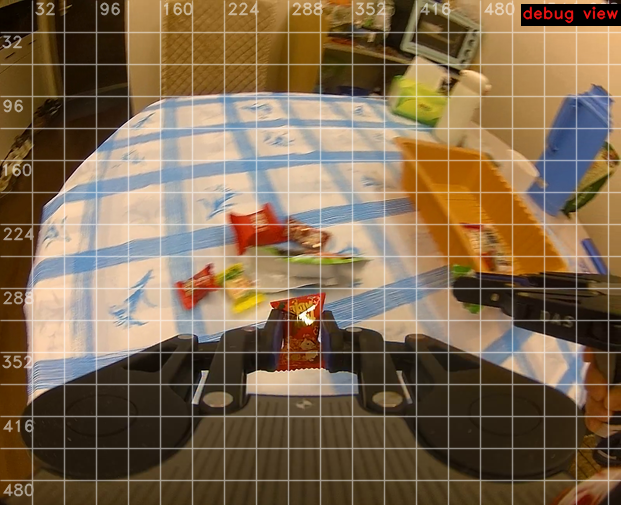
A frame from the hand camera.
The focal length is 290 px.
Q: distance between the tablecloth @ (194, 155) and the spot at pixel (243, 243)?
Roughly 19.7 centimeters

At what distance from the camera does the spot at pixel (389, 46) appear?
Roughly 107.2 centimeters

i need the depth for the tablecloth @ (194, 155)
Roughly 38.6 centimeters

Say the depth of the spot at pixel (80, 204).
Roughly 29.3 centimeters

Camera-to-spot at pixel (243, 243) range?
Roughly 27.7 centimeters

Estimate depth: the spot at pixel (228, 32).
Roughly 86.2 centimeters

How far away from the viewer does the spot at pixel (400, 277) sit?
Roughly 31.2 centimeters

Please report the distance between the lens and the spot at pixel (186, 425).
Roughly 4.8 centimeters

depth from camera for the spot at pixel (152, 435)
Roughly 4.3 centimeters

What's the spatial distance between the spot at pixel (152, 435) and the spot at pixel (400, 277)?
Roughly 30.3 centimeters

